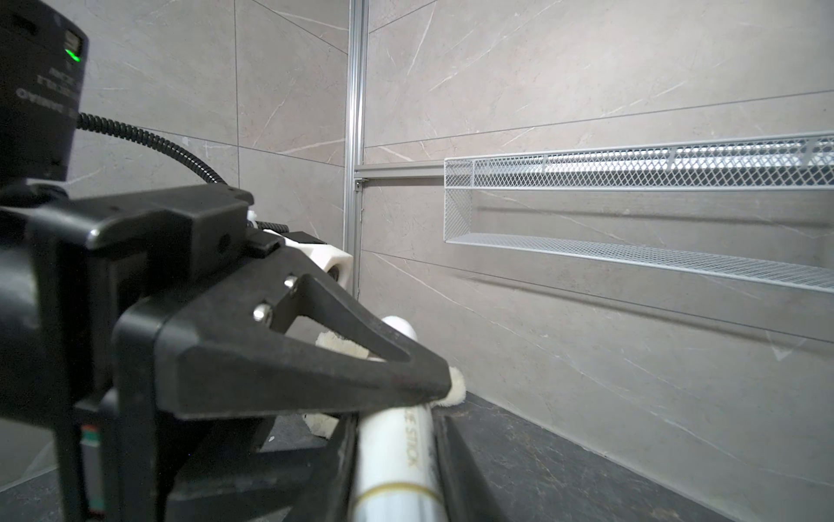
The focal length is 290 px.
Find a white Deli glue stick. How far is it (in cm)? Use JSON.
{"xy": [398, 492], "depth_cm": 6.7}
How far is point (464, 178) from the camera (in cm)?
53.1
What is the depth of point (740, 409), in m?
0.374
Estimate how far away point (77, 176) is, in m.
0.419
